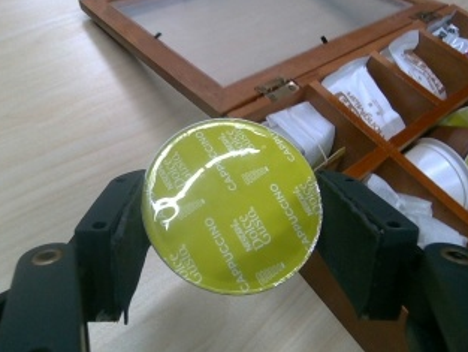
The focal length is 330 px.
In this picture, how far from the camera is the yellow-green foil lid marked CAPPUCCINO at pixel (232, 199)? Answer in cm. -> 8.7
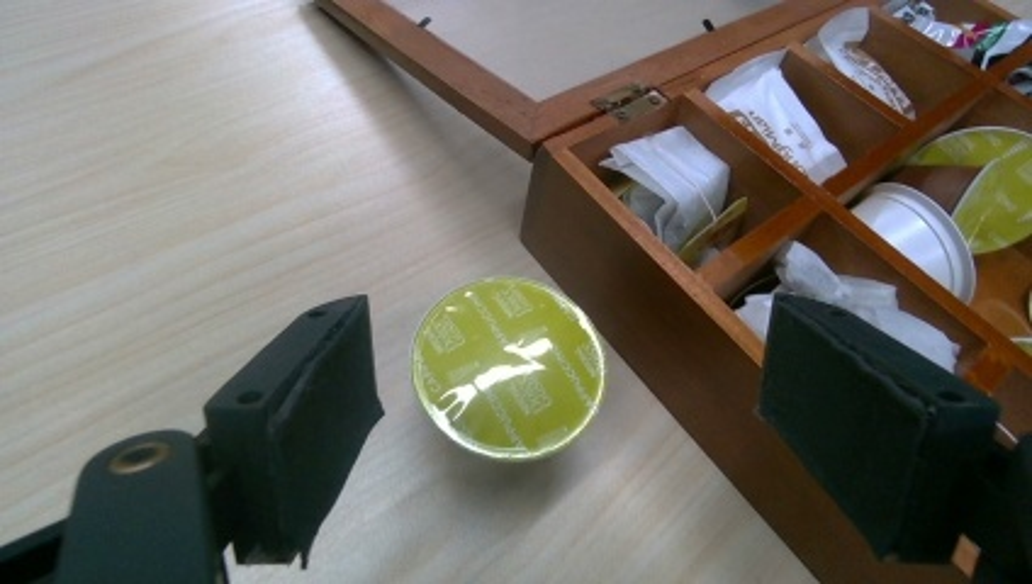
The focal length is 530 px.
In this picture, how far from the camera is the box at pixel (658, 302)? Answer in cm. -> 15.4
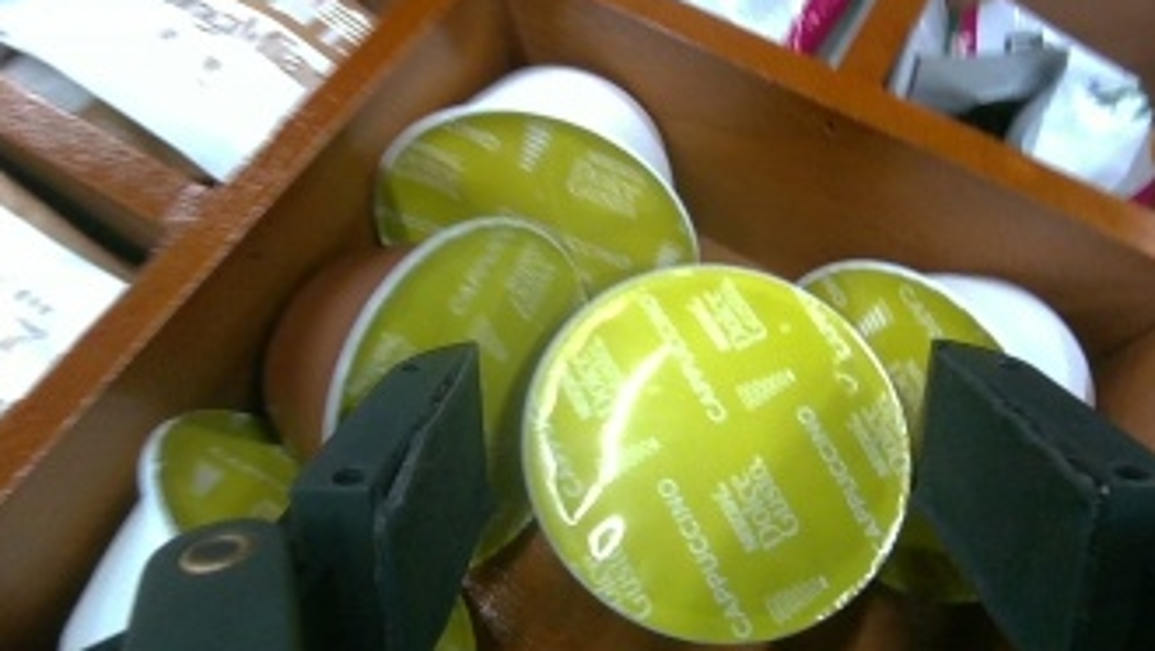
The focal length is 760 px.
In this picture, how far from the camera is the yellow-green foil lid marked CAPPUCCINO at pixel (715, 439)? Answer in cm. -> 10.3
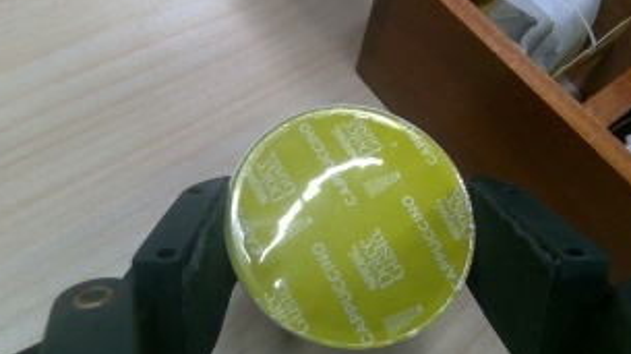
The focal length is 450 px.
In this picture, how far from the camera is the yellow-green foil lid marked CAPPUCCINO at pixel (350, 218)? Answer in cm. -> 8.5
